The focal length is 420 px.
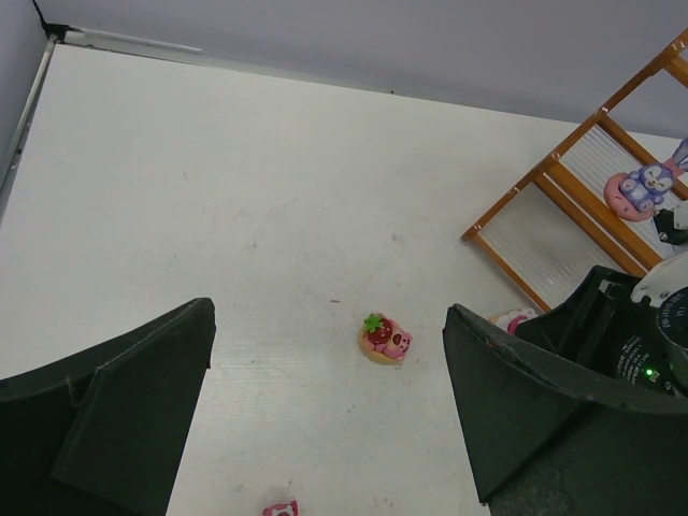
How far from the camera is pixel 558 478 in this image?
72 millimetres

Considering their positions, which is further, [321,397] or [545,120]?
[545,120]

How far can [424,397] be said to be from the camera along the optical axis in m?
0.513

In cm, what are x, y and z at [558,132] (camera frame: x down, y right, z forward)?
(-22.8, 38.0, 73.5)

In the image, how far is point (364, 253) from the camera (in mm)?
568

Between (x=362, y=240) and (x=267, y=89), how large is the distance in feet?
0.906

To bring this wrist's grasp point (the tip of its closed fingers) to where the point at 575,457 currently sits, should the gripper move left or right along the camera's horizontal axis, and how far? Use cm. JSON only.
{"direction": "right", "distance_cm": 4.2}

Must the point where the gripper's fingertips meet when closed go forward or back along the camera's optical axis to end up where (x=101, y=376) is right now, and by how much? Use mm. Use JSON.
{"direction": "back", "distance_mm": 70}

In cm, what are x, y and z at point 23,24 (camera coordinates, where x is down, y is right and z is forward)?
(-31.6, -42.3, 55.5)

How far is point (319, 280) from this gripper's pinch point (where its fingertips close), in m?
0.392

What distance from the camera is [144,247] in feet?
1.666

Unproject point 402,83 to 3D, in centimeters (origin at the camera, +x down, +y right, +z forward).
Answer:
(-30.2, 10.2, 70.8)

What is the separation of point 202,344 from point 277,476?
37.0 centimetres

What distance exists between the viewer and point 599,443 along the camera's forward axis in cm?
6.1

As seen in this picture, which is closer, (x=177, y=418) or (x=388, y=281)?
(x=177, y=418)

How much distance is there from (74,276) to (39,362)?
0.322 feet

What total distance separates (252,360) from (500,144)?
0.522 metres

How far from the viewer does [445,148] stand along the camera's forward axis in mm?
668

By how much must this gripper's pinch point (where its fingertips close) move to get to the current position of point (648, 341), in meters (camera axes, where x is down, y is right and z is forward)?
(0.037, 0.216, 0.138)

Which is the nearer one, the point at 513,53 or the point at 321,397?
the point at 321,397

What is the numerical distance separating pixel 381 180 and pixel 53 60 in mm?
483

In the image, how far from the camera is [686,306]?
273 mm

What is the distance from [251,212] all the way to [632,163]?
0.487 meters

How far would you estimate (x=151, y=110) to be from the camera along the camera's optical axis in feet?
1.900

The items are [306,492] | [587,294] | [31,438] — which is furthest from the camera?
[306,492]

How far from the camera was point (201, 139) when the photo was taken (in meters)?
0.579

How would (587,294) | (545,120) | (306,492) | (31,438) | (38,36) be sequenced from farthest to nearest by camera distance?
1. (545,120)
2. (38,36)
3. (306,492)
4. (587,294)
5. (31,438)
